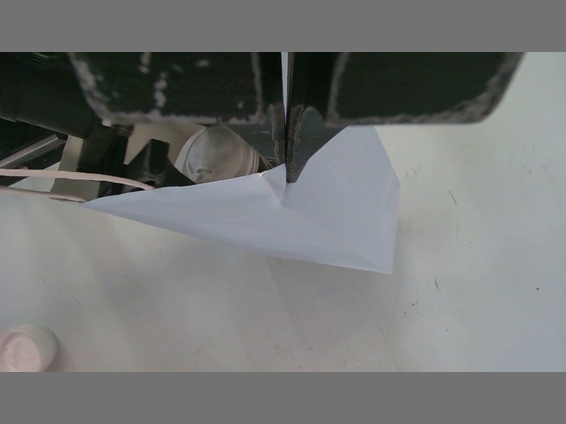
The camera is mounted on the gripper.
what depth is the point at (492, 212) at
~17.5 inches

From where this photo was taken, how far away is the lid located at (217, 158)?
~10.7 inches

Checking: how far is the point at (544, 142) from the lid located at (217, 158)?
~19.3 inches

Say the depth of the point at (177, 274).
~19.1 inches

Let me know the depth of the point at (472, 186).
~17.4 inches

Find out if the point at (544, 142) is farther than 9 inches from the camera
yes

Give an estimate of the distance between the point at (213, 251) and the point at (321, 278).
~7.2 inches

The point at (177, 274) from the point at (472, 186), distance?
~19.6 inches

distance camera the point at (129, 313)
~19.5 inches

